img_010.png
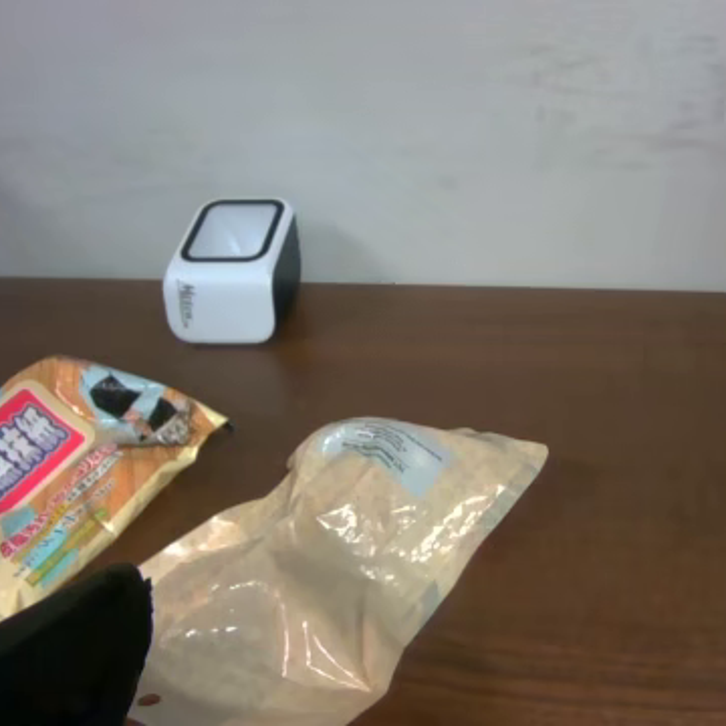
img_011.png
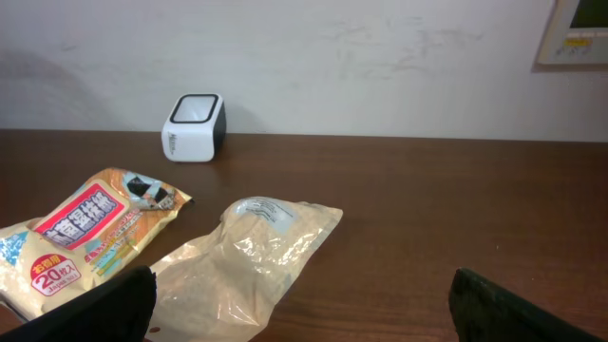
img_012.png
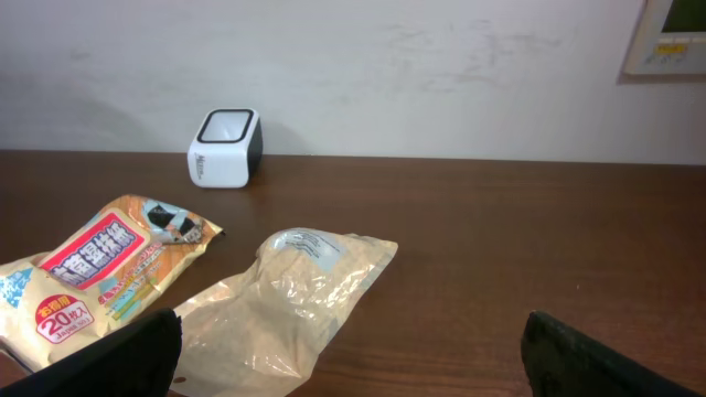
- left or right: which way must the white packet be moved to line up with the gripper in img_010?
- right
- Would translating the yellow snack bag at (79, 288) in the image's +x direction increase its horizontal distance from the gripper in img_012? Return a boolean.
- false
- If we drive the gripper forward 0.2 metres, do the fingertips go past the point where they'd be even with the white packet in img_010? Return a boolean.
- true
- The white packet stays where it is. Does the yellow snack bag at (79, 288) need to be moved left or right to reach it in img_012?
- right
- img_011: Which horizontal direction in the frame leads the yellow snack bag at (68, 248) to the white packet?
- right
